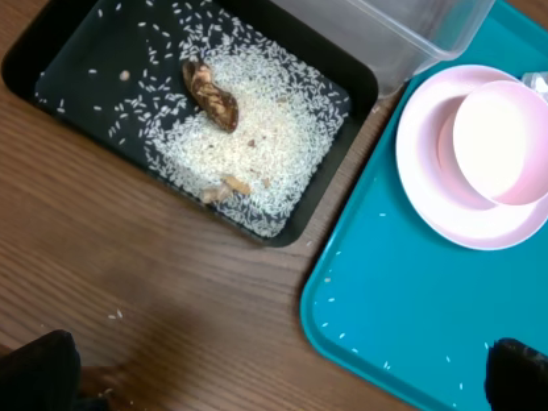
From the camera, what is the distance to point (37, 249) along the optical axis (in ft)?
1.17

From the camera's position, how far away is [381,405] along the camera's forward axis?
1.301 feet

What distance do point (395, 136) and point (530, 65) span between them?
187 millimetres

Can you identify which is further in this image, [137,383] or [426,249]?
[426,249]

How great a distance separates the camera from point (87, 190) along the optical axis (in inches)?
14.44

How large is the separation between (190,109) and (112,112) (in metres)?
0.07

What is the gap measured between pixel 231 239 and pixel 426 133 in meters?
0.21

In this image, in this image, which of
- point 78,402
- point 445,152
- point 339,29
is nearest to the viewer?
point 78,402

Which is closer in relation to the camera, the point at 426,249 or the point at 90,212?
the point at 90,212

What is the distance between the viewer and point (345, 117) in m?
0.41

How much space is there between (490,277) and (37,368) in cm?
43.6

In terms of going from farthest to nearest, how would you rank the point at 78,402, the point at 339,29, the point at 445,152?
the point at 445,152, the point at 339,29, the point at 78,402

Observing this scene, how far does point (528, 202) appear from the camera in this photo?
0.40 m

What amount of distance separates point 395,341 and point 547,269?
18.6 centimetres

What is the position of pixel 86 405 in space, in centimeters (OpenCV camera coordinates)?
(-14.3, 15.2, 32.8)

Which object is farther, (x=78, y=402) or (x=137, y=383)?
(x=137, y=383)

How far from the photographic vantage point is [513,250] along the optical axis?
434 mm

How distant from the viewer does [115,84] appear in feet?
1.23

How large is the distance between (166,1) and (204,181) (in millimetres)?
169

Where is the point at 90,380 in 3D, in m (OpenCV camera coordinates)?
(-0.151, 0.144, 0.354)

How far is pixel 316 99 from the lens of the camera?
41.0cm

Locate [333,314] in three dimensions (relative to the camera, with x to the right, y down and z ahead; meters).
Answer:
(0.055, 0.100, 0.393)

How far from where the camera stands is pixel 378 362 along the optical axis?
0.40 meters
